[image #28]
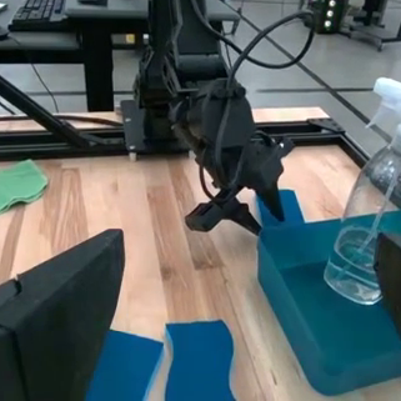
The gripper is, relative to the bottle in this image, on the left.
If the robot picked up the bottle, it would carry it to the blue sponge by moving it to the left in the frame.
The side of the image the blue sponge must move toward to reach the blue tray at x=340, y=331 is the right.
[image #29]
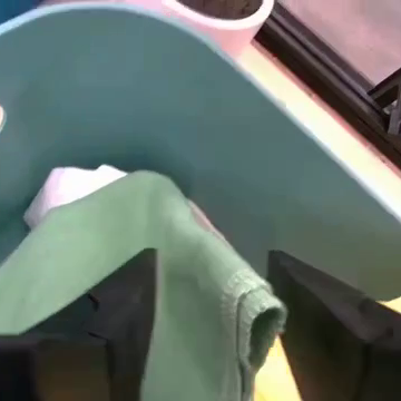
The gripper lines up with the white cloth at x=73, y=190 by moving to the left.
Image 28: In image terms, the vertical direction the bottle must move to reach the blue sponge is down.
